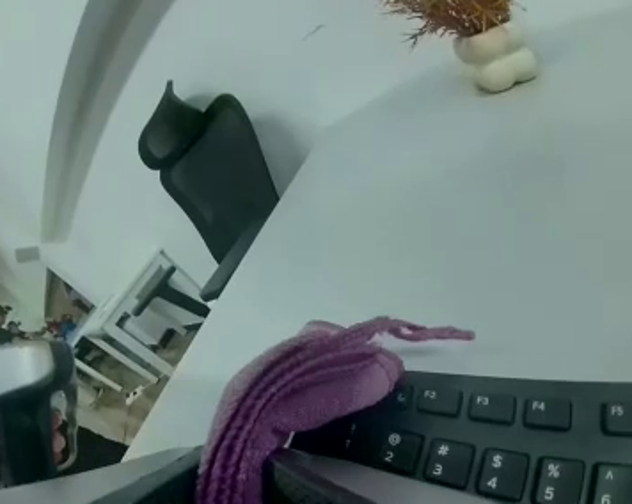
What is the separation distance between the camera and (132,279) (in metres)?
1.24

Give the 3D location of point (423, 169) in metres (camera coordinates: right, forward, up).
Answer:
(0.115, 0.297, 0.089)

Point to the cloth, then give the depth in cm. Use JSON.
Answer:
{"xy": [279, 405], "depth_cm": 8.9}

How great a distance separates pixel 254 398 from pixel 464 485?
80 mm

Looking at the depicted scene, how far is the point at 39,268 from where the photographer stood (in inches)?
67.92

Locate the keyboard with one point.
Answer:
(590, 465)

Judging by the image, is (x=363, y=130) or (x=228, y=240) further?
(x=228, y=240)

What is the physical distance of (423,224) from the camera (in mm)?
228

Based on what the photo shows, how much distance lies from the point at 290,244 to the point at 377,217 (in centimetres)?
11.7

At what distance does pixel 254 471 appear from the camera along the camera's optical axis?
72 mm

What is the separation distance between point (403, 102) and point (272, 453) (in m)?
0.63

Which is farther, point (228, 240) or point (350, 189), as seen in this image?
point (228, 240)

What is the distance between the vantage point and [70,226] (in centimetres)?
144.7

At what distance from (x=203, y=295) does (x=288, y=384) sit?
42.9 cm

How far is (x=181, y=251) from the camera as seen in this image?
1.35m

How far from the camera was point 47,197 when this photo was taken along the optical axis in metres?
1.08

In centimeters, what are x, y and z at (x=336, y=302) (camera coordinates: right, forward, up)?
(1.7, 21.3, -3.9)

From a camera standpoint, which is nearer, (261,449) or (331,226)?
(261,449)

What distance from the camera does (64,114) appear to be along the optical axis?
0.76 m
